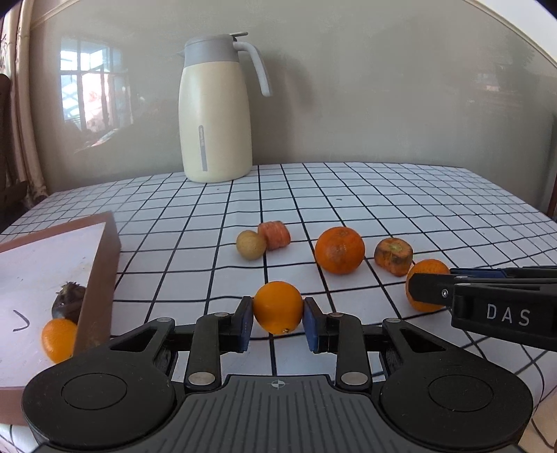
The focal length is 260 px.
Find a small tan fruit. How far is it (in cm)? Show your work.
Pixel: (250, 244)
Opposite edges: (237, 237), (263, 254)
Size in pixels = √((263 − 237)² + (254 − 237)²) = 31 px
True size ≈ 2.8 cm
Depth = focal length × true size / size in pixels = 260 × 2.8 / 31 = 23.5 cm
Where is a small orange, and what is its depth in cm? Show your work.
Pixel: (277, 302)
Opposite edges: (278, 281), (278, 334)
Size in pixels = 334 − 281 = 53 px
True size ≈ 3.1 cm
Depth = focal length × true size / size in pixels = 260 × 3.1 / 53 = 15.2 cm
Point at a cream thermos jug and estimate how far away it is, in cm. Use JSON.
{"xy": [213, 107], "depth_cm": 38.5}
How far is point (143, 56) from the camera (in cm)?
42.2
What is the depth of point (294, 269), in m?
0.231
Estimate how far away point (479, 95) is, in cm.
50.0
